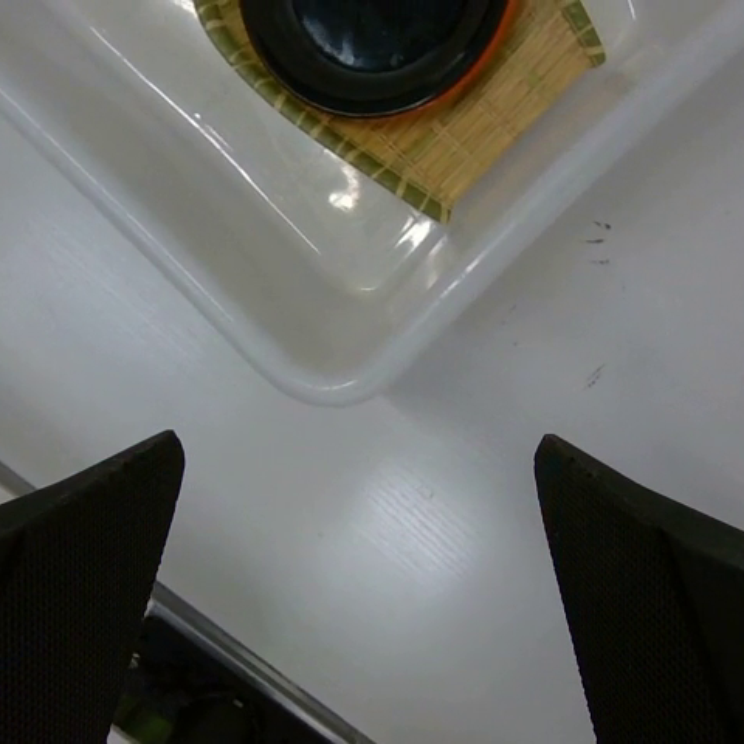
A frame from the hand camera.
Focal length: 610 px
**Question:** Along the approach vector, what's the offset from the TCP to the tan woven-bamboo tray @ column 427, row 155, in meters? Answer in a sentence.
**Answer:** The approach-axis offset between the TCP and the tan woven-bamboo tray @ column 427, row 155 is 0.238m.

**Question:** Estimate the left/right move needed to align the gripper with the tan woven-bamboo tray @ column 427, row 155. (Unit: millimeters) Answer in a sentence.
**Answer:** For the fingers to line up with the tan woven-bamboo tray @ column 427, row 155, the hand should shift 31mm to the right.

